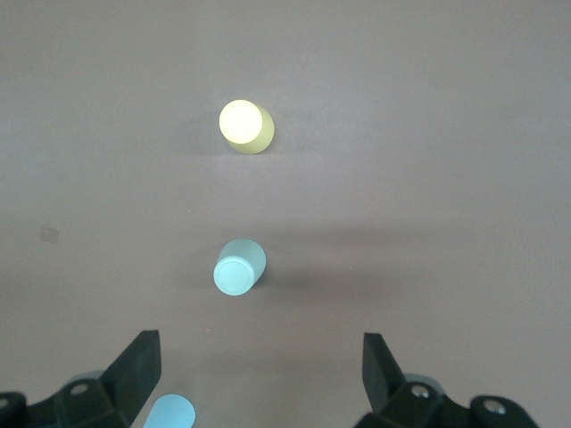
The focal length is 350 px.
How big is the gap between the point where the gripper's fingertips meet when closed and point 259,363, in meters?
0.45

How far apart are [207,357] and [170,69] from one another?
46.6cm

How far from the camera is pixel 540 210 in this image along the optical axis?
1.722 ft

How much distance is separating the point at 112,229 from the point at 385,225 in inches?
17.17

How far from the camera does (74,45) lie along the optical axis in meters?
0.52

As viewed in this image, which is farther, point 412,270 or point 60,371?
point 60,371

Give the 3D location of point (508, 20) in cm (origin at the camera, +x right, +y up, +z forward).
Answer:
(31.7, 28.1, 49.2)

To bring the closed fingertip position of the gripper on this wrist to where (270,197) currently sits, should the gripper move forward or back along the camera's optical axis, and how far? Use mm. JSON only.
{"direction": "forward", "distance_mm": 376}

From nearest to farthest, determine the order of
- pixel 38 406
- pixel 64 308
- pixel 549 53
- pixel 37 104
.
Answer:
pixel 38 406
pixel 549 53
pixel 37 104
pixel 64 308

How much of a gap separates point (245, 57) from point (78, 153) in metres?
0.30

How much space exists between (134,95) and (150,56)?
6.4 cm

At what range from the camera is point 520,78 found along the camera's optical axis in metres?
0.50

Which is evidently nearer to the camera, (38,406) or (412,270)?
(38,406)

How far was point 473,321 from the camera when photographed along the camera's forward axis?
55.1 cm

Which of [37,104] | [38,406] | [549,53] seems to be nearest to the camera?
[38,406]

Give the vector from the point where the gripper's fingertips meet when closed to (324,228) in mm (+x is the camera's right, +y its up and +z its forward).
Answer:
(68, 39, 379)

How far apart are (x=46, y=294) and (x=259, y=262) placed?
373 millimetres

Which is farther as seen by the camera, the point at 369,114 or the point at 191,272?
the point at 191,272

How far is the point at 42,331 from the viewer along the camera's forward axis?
58.4cm

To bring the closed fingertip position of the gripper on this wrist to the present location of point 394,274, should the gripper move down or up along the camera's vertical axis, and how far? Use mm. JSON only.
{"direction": "down", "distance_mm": 34}

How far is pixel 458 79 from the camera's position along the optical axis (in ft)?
1.66

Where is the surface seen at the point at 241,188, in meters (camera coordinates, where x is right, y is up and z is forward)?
(-0.072, 0.042, 0.540)

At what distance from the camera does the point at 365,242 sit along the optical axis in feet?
1.78

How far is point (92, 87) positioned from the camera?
528 millimetres

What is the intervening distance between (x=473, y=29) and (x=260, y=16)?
0.31 metres

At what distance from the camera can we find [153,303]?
0.57 metres

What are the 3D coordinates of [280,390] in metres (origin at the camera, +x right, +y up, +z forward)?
(-0.012, -0.297, 0.580)
